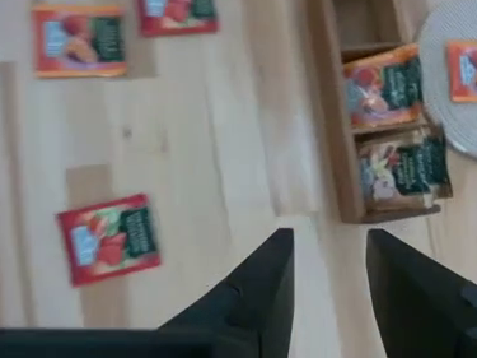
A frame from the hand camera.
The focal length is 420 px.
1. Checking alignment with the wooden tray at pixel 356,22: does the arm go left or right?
Right
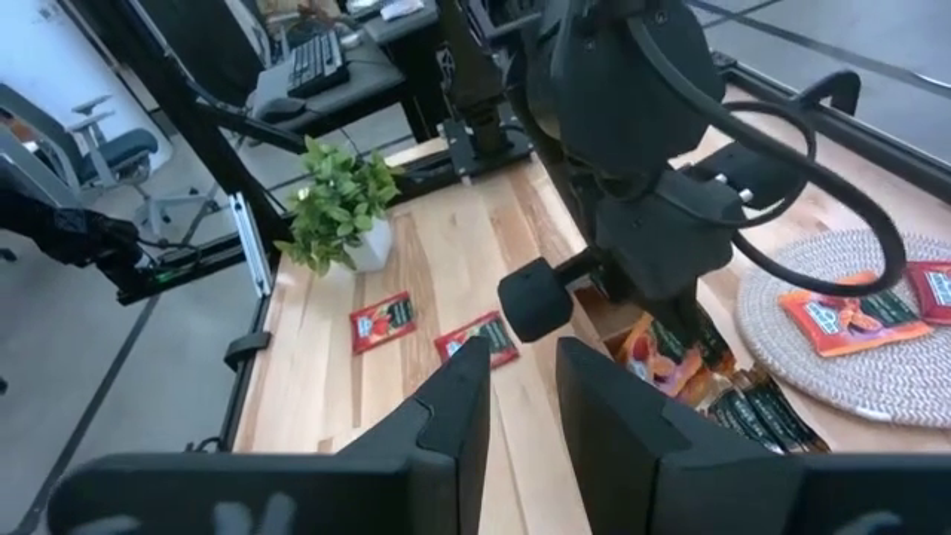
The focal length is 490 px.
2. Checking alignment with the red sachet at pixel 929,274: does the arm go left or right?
Right
